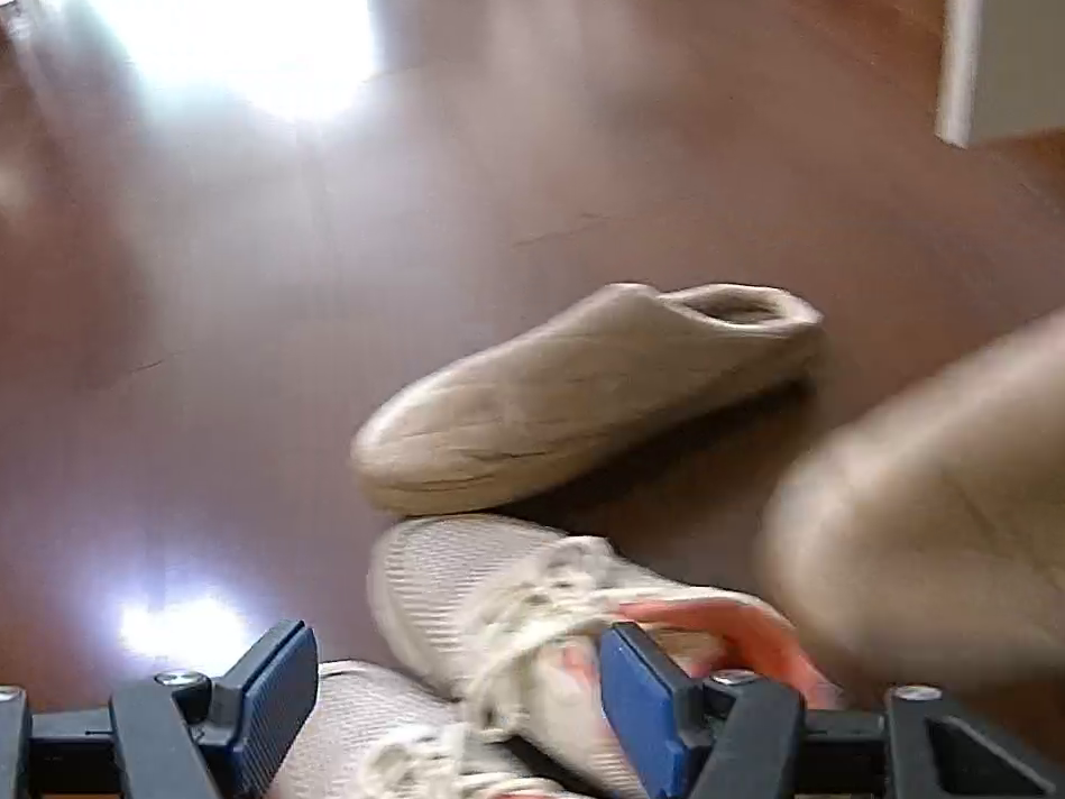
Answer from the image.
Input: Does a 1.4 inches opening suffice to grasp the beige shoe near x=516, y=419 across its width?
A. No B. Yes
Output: A. No
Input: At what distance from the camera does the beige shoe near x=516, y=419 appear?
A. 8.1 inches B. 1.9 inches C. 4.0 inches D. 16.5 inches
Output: D. 16.5 inches
